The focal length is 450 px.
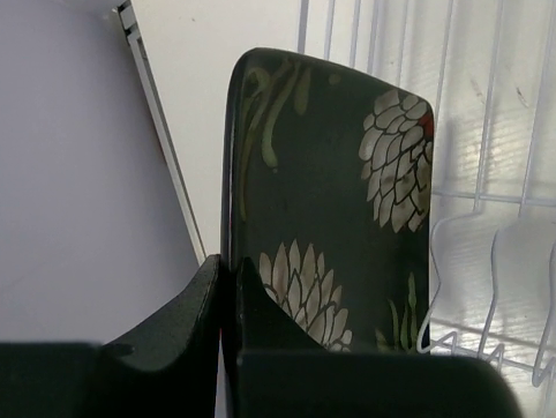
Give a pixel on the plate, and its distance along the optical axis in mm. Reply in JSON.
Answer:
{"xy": [331, 208], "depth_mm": 196}

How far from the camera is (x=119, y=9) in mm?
502

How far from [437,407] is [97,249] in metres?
0.416

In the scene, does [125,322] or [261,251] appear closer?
[261,251]

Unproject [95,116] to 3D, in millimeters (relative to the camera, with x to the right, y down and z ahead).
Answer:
(-190, -97, 457)

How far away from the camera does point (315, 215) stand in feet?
0.615

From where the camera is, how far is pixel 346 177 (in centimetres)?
20.4

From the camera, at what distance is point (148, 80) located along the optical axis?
1.591 ft

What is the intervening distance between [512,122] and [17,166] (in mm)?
384

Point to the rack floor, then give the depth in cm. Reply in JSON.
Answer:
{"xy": [527, 81], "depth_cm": 31.2}

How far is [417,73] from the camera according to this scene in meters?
0.344

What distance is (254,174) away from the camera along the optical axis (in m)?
0.158

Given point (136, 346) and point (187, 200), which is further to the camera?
point (187, 200)

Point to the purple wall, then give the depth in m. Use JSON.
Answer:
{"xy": [9, 161], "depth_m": 0.362}

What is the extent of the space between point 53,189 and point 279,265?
0.979 ft

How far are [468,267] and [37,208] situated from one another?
34.8 cm

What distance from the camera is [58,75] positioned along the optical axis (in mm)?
432

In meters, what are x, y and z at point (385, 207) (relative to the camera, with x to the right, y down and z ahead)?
(0.053, -0.001, 0.229)

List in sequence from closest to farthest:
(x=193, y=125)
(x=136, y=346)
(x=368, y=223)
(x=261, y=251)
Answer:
(x=136, y=346), (x=261, y=251), (x=368, y=223), (x=193, y=125)

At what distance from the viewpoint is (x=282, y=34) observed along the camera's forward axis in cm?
39.3
